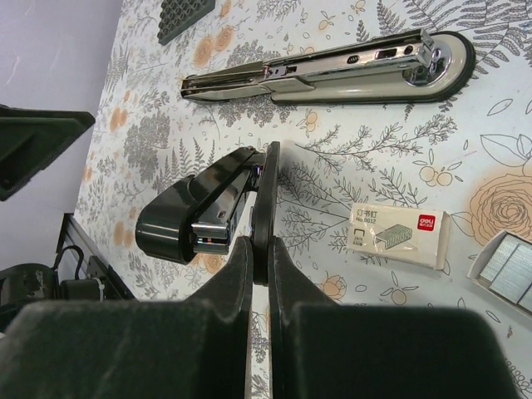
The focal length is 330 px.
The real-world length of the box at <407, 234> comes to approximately 5.5 cm.
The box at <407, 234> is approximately 2.9 cm in width.
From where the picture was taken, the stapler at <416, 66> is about 18.9 cm away.
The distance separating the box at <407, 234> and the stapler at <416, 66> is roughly 9.8 cm.
